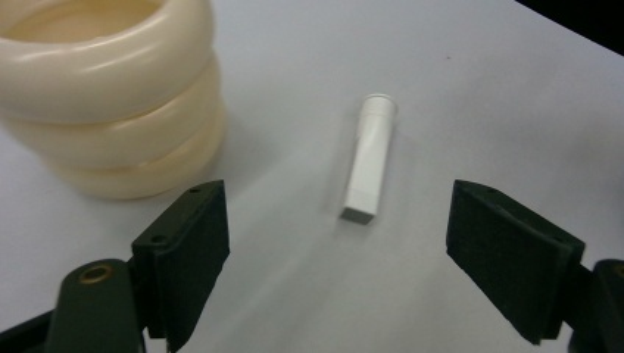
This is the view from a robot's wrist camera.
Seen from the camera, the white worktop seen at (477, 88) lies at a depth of 29 cm.
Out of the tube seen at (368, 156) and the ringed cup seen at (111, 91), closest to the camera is the ringed cup.
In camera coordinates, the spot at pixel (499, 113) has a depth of 28 cm.
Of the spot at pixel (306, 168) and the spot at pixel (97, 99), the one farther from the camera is the spot at pixel (306, 168).
